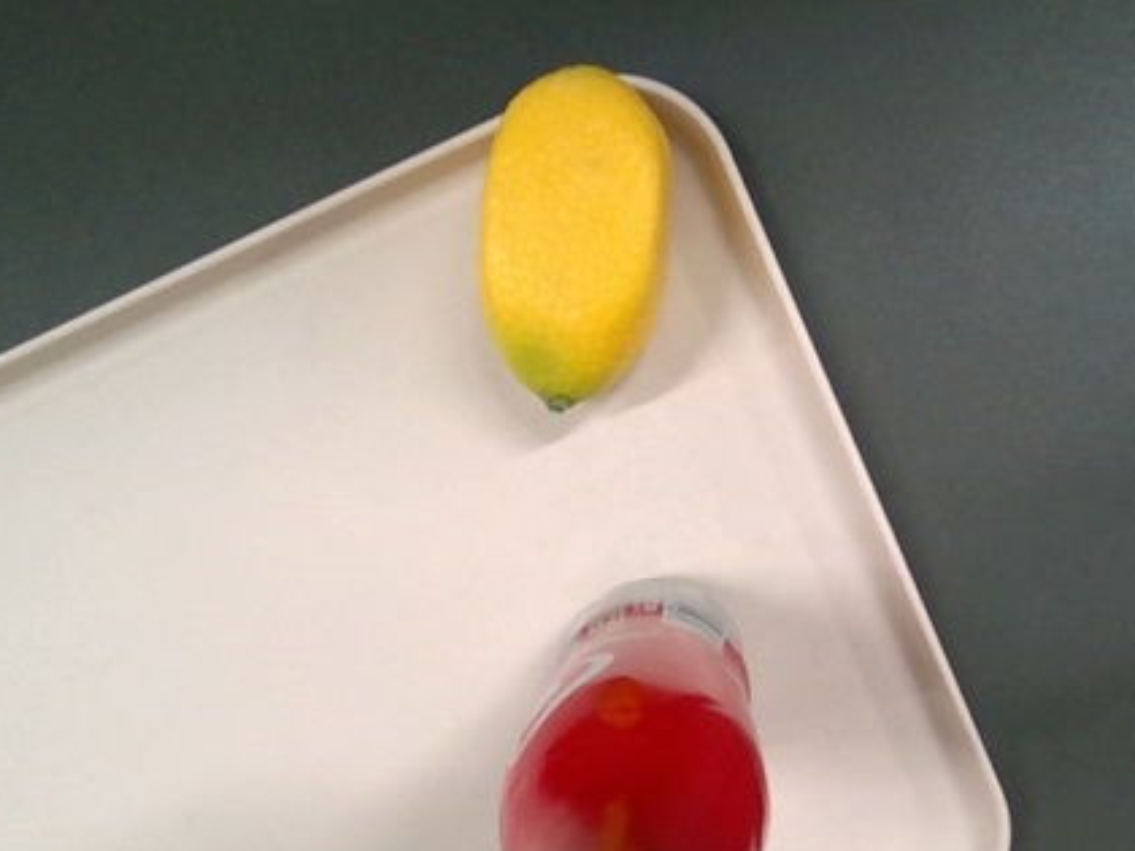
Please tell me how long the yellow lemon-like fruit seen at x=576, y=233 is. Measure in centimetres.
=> 8 cm
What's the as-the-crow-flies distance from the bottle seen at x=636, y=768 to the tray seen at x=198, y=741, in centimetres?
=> 20 cm
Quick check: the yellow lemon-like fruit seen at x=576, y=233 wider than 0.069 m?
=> Nope
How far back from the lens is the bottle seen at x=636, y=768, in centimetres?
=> 17 cm
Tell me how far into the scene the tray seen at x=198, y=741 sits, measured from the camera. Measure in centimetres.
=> 31 cm
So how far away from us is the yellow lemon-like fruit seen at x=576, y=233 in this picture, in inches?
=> 10 in
